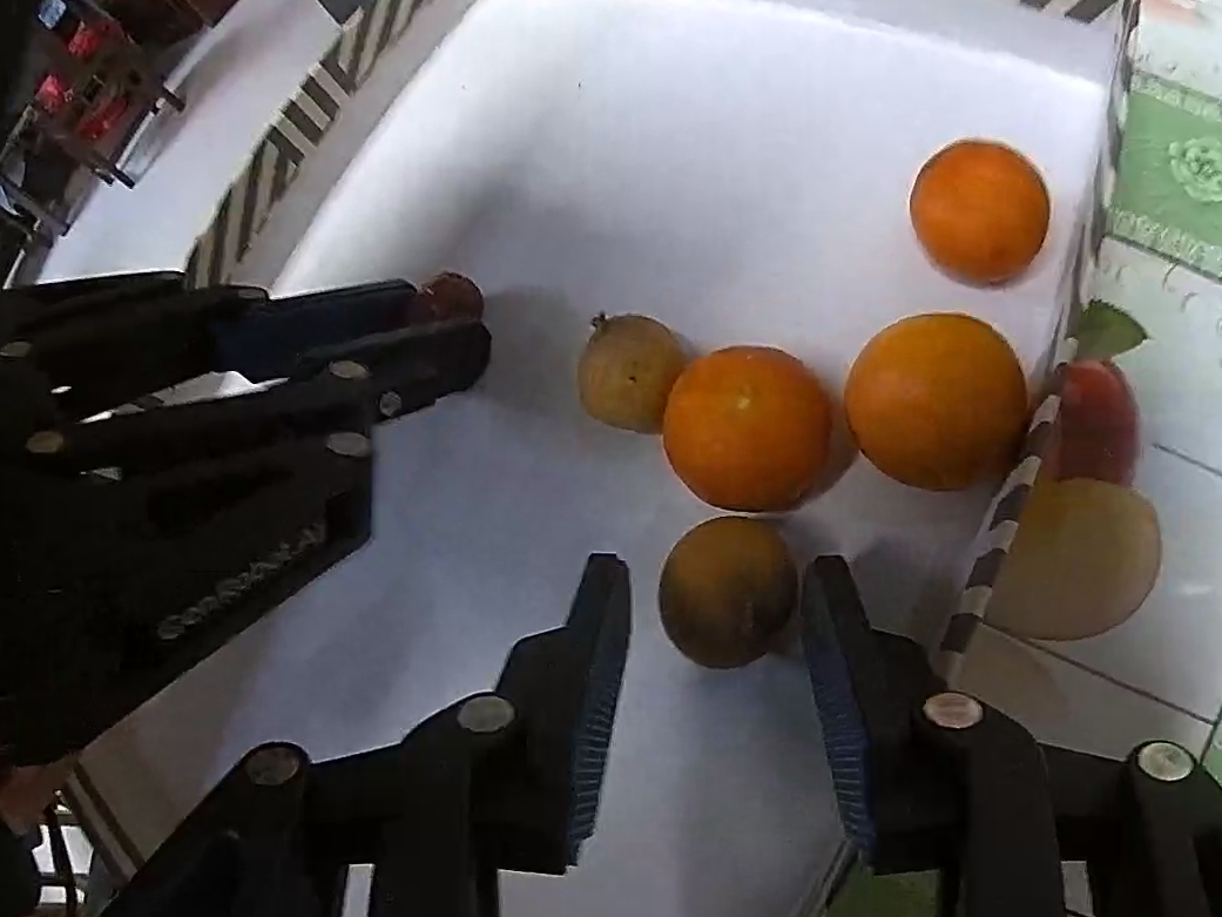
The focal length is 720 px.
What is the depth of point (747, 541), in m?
0.123
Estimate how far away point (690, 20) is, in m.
0.202
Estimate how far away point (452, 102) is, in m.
0.215
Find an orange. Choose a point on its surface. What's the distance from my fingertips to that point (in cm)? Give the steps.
Where the fingertips would meet: pixel (717, 589), depth ≈ 12.9 cm
Orange: pixel (936, 400), depth ≈ 11.9 cm
Ahead = object depth - fingertip depth = 11.9 - 12.9 = -1.0 cm
Right of the fingertips ≈ 3.7 cm
Down from the fingertips ≈ -3.5 cm
Straight-line distance = sqrt(ahead^2 + right^2 + down^2) = sqrt((-1.0)^2 + 3.7^2 + (-3.5)^2) = 5.2 cm
